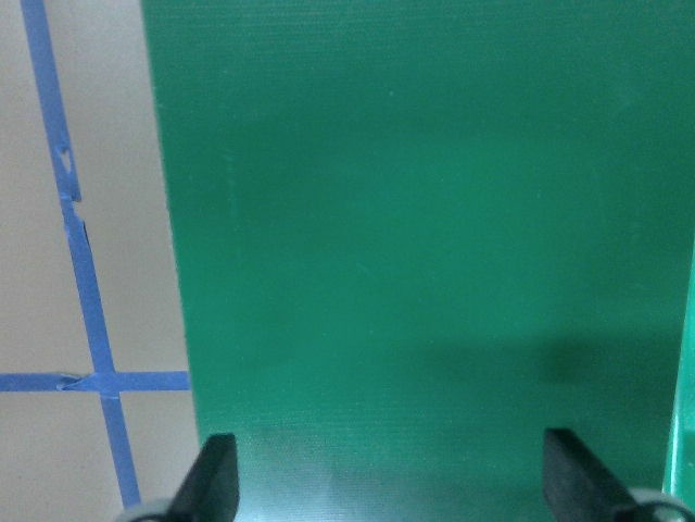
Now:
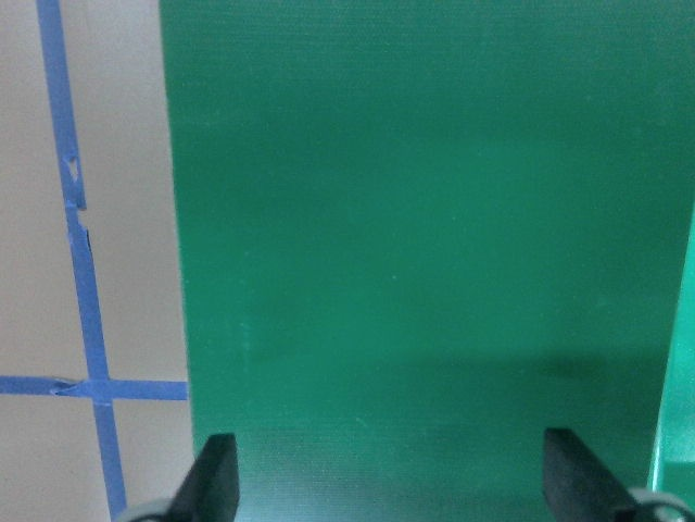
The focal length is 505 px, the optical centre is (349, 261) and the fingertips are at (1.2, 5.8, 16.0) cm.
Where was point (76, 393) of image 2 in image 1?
[83, 387]
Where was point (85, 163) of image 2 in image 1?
[77, 155]
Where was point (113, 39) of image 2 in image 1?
[98, 23]
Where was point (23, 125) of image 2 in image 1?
[13, 118]
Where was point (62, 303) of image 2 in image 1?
[63, 298]
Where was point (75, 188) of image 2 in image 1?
[69, 180]
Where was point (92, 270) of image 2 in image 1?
[91, 262]
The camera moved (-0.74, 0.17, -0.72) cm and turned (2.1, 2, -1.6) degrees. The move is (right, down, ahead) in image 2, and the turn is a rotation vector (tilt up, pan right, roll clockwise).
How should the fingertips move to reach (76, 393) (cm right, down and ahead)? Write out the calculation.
Same point in image 1: (83, 387)
Lens distortion: small
With the camera's turn undone = (83, 387) rotated by (-2.1, -2, 1.6) degrees = (53, 402)
Shift in x = 53 - 76 = -23 px
Pixels from centre = 53 - 349 = -296 px
Depth = (focal length · move right - pixels from centre · move ahead) / shift = (505 · (-0.74) - (-296) · (-0.72)) / (-23) = (-373.7 - 213.12) / (-23) = -586.82 / (-23) = 25.5 cm
Right of the camera = (x - centre x) · depth / focal length = (76 - 349) · 25.5 / 505 = -13.8 cm
Down from the camera = (y - centre y) · depth / focal length = (393 - 261) · 25.5 / 505 = 6.7 cm
From the fingertips = (right, down, depth) - fingertips = (-13.8, 6.7, 25.5) - (1.2, 5.8, 16.0) = (-15.0, 0.9, 9.5) cm
Between the fingers? no
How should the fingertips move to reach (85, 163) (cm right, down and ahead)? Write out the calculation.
Same point in image 1: (77, 155)
Lens distortion: small
With the camera's turn undone = (77, 155) rotated by (-2.1, -2, 1.6) degrees = (59, 164)
Shift in x = 59 - 85 = -26 px
Pixels from centre = 59 - 349 = -290 px
Depth = (focal length · move right - pixels from centre · move ahead) / shift = (505 · (-0.74) - (-290) · (-0.72)) / (-26) = (-373.7 - 208.8) / (-26) = -582.5 / (-26) = 22.4 cm
Right of the camera = (x - centre x) · depth / focal length = (85 - 349) · 22.4 / 505 = -11.7 cm
Down from the camera = (y - centre y) · depth / focal length = (163 - 261) · 22.4 / 505 = -4.3 cm
From the fingertips = (right, down, depth) - fingertips = (-11.7, -4.3, 22.4) - (1.2, 5.8, 16.0) = (-12.9, -10.1, 6.4) cm
Between the fingers? no
